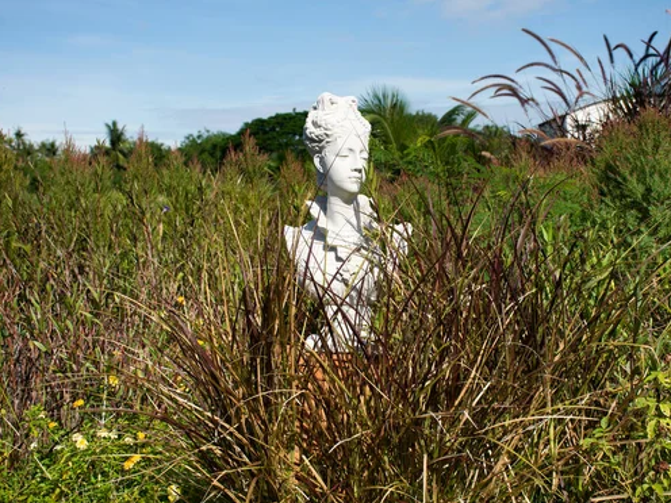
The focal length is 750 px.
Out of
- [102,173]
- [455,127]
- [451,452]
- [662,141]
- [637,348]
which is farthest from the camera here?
[455,127]

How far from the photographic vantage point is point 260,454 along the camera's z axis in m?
2.35

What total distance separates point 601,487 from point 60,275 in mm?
3230

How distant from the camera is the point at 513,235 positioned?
2.83 meters

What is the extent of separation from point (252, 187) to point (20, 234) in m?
3.60

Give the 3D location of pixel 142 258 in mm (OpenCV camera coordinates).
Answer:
(-1136, 44, 4479)

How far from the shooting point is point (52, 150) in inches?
1667

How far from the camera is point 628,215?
4.95 meters

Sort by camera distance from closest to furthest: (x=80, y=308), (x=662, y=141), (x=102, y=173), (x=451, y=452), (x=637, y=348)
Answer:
(x=451, y=452), (x=637, y=348), (x=80, y=308), (x=662, y=141), (x=102, y=173)

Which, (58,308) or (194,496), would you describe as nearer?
(194,496)

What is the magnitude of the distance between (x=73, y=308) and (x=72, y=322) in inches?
7.5

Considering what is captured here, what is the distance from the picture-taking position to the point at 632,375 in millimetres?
2470

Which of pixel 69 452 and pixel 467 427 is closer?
pixel 467 427

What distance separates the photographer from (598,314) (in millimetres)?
2512

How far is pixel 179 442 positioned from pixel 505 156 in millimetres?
8267

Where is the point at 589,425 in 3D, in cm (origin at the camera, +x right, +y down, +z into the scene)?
(91, 62, 266)

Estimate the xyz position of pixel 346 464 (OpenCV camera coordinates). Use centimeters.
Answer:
(4, 67, 237)

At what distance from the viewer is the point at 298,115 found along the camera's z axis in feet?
100

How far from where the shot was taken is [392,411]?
228 centimetres

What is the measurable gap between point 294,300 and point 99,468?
1.50 meters

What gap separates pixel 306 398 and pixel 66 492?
1364 mm

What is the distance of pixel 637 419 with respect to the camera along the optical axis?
253 centimetres
